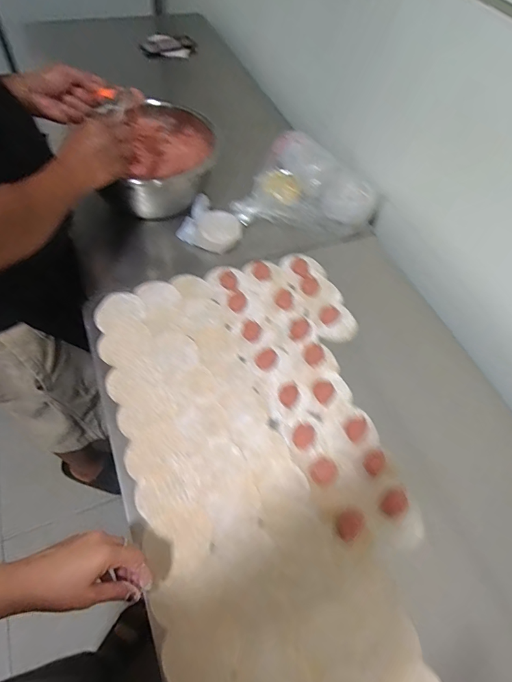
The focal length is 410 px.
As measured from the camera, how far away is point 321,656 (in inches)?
17.95

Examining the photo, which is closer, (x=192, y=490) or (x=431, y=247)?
(x=192, y=490)

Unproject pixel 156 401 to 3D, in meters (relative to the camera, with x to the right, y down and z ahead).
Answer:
(-0.151, 0.091, 0.617)

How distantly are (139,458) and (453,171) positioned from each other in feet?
2.521

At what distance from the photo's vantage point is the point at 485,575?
0.650 meters

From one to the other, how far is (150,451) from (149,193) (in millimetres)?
498

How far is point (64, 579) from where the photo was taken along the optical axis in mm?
388

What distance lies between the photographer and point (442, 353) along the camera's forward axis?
822 millimetres

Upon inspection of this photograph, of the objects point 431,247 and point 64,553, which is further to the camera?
point 431,247

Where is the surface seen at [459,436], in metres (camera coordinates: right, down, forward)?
(0.384, 0.181, 0.769)

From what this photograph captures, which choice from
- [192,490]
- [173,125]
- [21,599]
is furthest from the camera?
[173,125]

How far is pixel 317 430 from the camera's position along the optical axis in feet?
2.007

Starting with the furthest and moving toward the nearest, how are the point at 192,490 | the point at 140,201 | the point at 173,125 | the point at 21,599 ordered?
the point at 173,125 > the point at 140,201 > the point at 192,490 > the point at 21,599

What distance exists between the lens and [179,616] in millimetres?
477

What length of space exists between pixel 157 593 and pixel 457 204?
0.826m

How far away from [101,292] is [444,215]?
0.675m

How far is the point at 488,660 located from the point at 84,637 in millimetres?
929

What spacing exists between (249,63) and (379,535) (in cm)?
127.6

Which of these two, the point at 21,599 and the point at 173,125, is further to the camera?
the point at 173,125

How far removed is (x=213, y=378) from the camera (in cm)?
64.9

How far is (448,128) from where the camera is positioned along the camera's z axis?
777mm

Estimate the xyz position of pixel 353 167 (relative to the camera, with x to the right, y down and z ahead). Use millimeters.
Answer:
(199, -357, 834)

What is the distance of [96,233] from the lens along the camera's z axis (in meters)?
0.809
